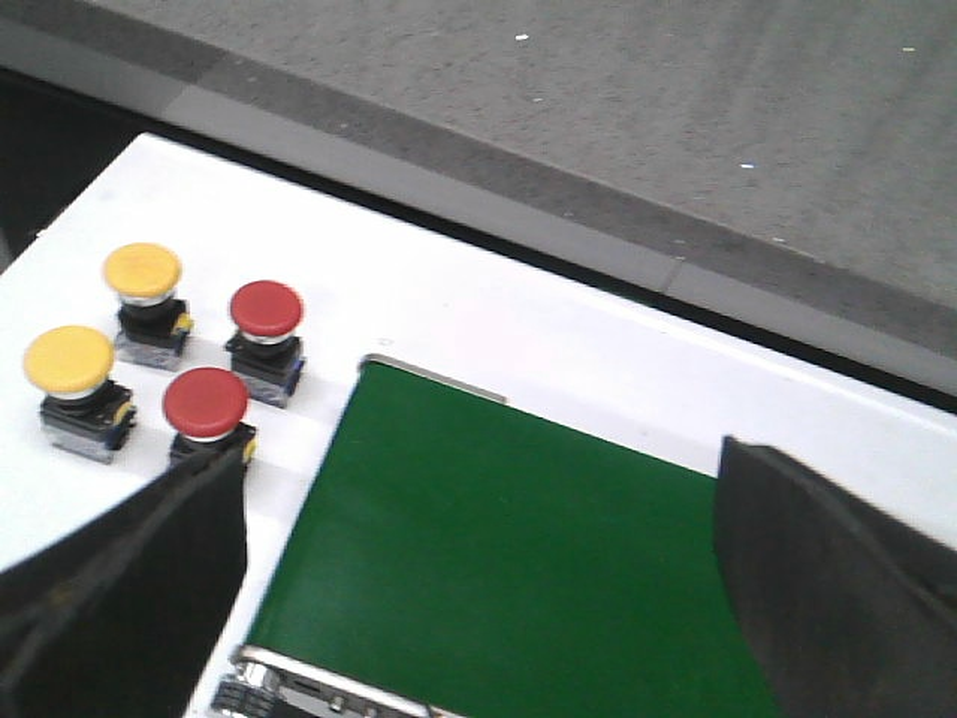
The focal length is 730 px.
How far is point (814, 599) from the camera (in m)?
0.087
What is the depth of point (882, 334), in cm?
53.0
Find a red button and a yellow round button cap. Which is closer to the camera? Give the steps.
Red button: at (263, 307), depth ≈ 38.7 cm
Yellow round button cap: at (68, 359), depth ≈ 34.4 cm
Depths: 34.4 < 38.7
Closer to the camera: yellow round button cap
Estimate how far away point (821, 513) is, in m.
0.087
